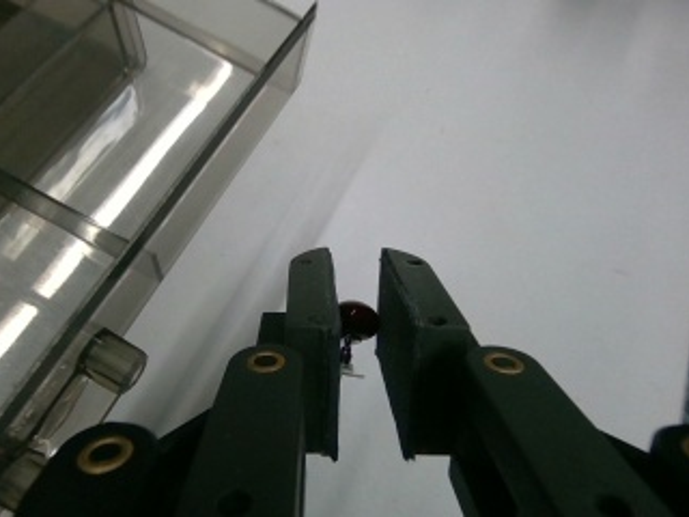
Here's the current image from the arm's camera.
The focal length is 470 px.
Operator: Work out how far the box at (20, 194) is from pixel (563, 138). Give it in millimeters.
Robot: 204
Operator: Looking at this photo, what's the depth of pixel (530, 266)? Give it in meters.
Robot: 0.181
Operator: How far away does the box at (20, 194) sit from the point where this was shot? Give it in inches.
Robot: 4.1
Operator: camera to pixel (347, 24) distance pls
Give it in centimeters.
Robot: 21.3
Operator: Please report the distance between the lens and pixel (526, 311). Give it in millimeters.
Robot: 173
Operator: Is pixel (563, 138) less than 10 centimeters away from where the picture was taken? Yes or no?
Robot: No.
